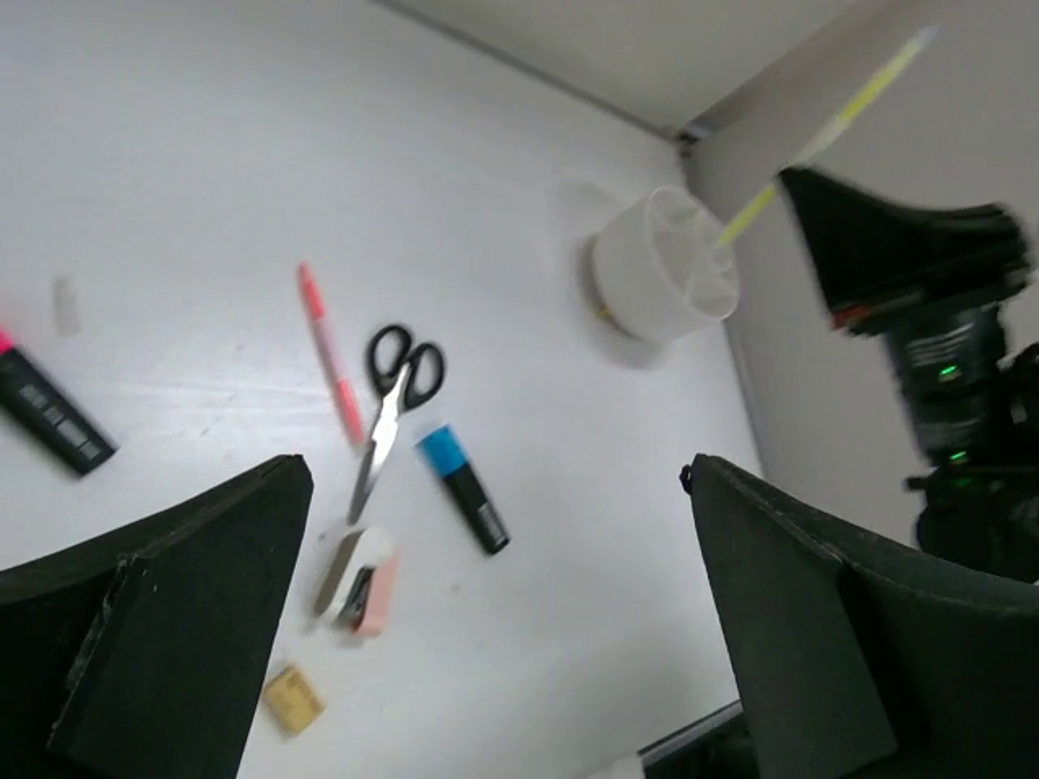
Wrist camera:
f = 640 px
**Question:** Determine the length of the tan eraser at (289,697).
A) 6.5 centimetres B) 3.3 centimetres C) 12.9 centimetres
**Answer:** B

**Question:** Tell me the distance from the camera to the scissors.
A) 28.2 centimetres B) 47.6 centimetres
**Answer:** B

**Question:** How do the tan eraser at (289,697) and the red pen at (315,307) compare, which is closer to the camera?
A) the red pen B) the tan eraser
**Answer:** B

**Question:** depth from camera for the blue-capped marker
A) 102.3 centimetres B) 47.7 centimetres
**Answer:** B

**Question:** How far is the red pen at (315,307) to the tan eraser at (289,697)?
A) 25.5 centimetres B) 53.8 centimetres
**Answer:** A

